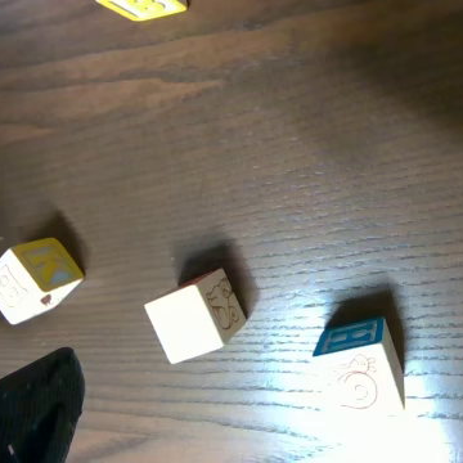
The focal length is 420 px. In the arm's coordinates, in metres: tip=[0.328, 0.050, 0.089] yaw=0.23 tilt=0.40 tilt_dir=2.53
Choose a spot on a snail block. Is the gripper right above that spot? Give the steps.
Snail block: at (354, 354)
Where the gripper would land: (342, 277)
Error right in the image ≈ 0.009 m
Error up in the image ≈ -0.023 m
Image right, in the arm's axes = (cos(yaw), sin(yaw)) = (cos(0.23), sin(0.23)) = (0.974, 0.228)
Image up, in the arm's axes = (-sin(yaw), cos(yaw)) = (-0.228, 0.974)
Move = error right * image right + error up * image up = 0.009 * (0.974, 0.228) + (-0.023) * (-0.228, 0.974) = (0.014, -0.020) m
New position = tip + move = (0.328, 0.050) + (0.014, -0.020) = (0.342, 0.030) m
Distance to move = sqrt(0.014^2 + (-0.020)^2) = 0.024 m
Lined up (within 0.02 m)? 0.024 >= 0.02, so no
